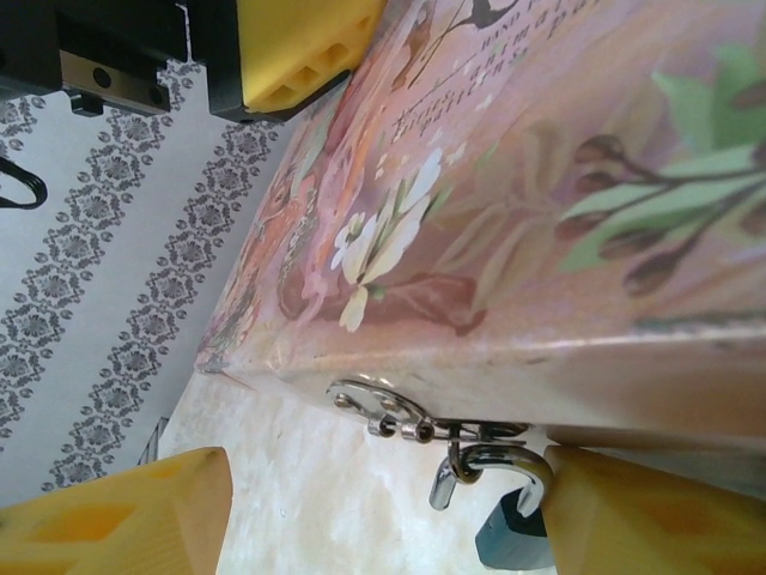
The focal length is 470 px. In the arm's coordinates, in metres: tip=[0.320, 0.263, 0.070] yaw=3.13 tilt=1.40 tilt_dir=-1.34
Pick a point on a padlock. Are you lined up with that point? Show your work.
Padlock: pixel (511, 539)
Going straight down, the gripper lands at: (485, 505)
Offset right in the picture ≈ 0.003 m
Offset up in the picture ≈ -0.008 m
Picture right, in the arm's axes = (cos(yaw), sin(yaw)) = (cos(3.13), sin(3.13)) = (-1.000, 0.012)
Picture up, in the arm's axes = (-sin(yaw), cos(yaw)) = (-0.012, -1.000)
Move = offset right · picture right + offset up · picture up = 0.003 · (-1.000, 0.012) + (-0.008) · (-0.012, -1.000) = (-0.003, 0.008) m
New position = tip + move = (0.320, 0.263) + (-0.003, 0.008) = (0.317, 0.271) m
Length of the move = √((-0.003)² + 0.008²) = 0.009 m
Lined up (within 0.02 m)? 0.009 < 0.02, so yes
